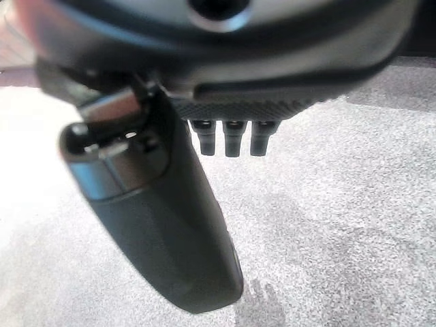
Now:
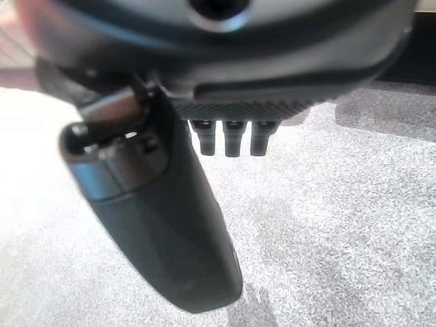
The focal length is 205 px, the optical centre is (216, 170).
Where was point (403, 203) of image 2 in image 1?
[416, 176]
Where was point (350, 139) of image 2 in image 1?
[361, 116]
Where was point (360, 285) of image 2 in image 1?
[373, 259]
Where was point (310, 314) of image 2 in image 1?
[323, 288]
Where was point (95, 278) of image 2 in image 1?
[111, 262]
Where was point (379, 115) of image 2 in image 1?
[390, 91]
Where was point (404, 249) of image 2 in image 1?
[418, 222]
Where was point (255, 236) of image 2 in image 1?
[266, 215]
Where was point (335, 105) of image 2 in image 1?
hidden
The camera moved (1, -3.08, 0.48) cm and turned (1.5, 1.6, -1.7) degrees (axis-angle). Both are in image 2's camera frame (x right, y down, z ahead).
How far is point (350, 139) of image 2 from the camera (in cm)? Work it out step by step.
Same point in image 1: (361, 116)
Lens distortion: small
Corrected for the turn = (361, 116) rotated by (-1.5, -1.6, 1.7) degrees = (353, 127)
Parallax in y = 127 - 139 = -12 px
Pixels from centre = 127 - 170 = -43 px
Depth = (focal length × move down - pixels from centre × move ahead) / parallax = (205 × (-3.08) - (-43) × 0.48) / (-12) = (-631.4 - (-20.64)) / (-12) = -610.76 / (-12) = 50.9 cm
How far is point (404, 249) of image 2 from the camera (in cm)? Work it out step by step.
Same point in image 1: (418, 222)
Lens distortion: small
Corrected for the turn = (418, 222) rotated by (-1.5, -1.6, 1.7) degrees = (407, 232)
Parallax in y = 232 - 249 = -17 px
Pixels from centre = 232 - 170 = 62 px
Depth = (focal length × move down - pixels from centre × move ahead) / parallax = (205 × (-3.08) - 62 × 0.48) / (-17) = (-631.4 - 29.76) / (-17) = -661.16 / (-17) = 38.9 cm
